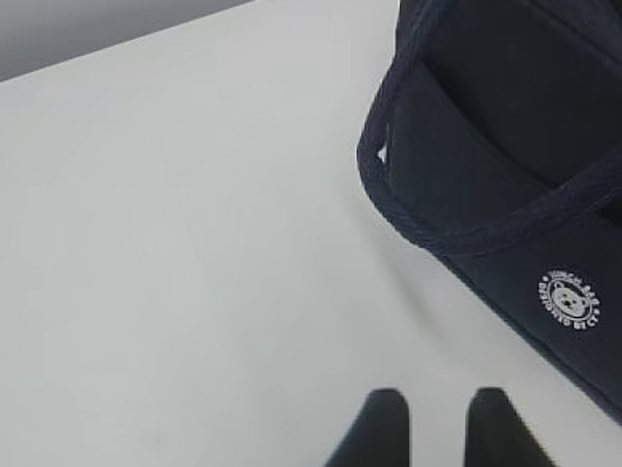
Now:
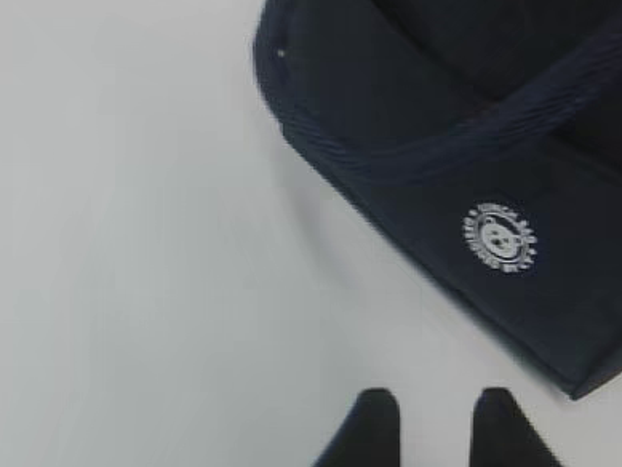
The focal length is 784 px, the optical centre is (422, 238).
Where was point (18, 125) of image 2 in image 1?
[178, 235]
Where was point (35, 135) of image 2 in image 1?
[191, 242]
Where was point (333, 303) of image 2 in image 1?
[437, 361]
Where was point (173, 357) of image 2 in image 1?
[309, 412]
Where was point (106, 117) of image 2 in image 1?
[244, 223]
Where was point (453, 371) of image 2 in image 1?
[546, 414]
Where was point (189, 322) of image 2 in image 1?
[320, 383]
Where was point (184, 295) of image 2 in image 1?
[314, 361]
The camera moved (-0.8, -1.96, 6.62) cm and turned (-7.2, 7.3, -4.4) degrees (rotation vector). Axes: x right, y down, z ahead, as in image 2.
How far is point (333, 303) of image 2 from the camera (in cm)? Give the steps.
In image 1: (437, 361)
Lens distortion: small
With the camera's turn undone = (437, 361) rotated by (7.2, -7.3, 4.4) degrees = (331, 259)
Disparity in y = 259 - 303 = -44 px
Pixels from centre = 259 - 238 = 21 px
Depth = (focal length * move down - pixels from centre * move ahead) / disparity = (784 * (-1.96) - 21 * 6.62) / (-44) = (-1536.64 - 139.02) / (-44) = -1675.66 / (-44) = 38.1 cm
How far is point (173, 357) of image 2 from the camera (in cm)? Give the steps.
In image 1: (309, 412)
Lens distortion: small
With the camera's turn undone = (309, 412) rotated by (7.2, -7.3, 4.4) degrees = (198, 301)
Disparity in y = 301 - 357 = -56 px
Pixels from centre = 301 - 238 = 63 px
Depth = (focal length * move down - pixels from centre * move ahead) / disparity = (784 * (-1.96) - 63 * 6.62) / (-56) = (-1536.64 - 417.06) / (-56) = -1953.7 / (-56) = 34.9 cm
